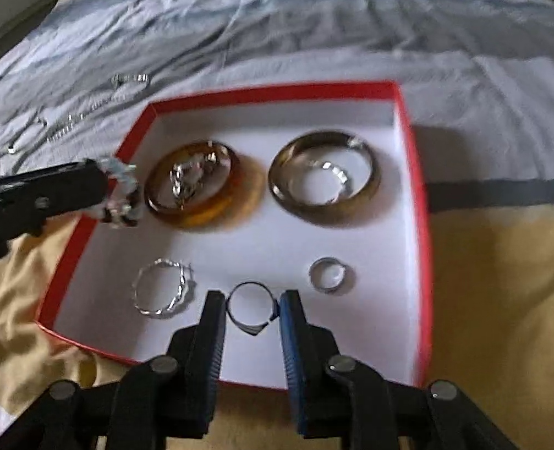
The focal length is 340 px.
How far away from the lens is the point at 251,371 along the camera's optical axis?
0.536 feet

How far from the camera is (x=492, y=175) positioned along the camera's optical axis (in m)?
0.20

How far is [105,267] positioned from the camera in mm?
211

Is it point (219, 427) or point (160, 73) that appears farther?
point (160, 73)

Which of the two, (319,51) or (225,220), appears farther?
(319,51)

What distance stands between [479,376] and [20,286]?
11.95 inches

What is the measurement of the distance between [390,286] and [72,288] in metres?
0.19

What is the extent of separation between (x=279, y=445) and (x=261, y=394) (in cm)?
2.7

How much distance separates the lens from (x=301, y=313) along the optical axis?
106mm

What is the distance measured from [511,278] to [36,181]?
0.24 metres

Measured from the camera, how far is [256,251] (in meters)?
0.20

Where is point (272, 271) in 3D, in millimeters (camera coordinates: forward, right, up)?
(196, -2, -27)

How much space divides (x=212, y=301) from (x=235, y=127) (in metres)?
0.19

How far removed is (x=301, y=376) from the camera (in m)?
0.08

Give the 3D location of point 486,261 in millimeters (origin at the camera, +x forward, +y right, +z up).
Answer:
(170, 123, -22)

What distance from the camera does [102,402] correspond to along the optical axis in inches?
2.52

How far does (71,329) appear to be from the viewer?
178 mm

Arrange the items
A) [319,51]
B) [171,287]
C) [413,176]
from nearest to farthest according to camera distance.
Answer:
[413,176] → [171,287] → [319,51]

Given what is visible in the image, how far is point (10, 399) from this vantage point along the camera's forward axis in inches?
5.95

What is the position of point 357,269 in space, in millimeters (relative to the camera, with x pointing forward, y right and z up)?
(186, 45, -25)

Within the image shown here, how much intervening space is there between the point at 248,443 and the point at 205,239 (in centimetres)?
12.9

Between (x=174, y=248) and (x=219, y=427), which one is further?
(x=174, y=248)

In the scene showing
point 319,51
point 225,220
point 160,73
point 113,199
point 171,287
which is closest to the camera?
point 113,199
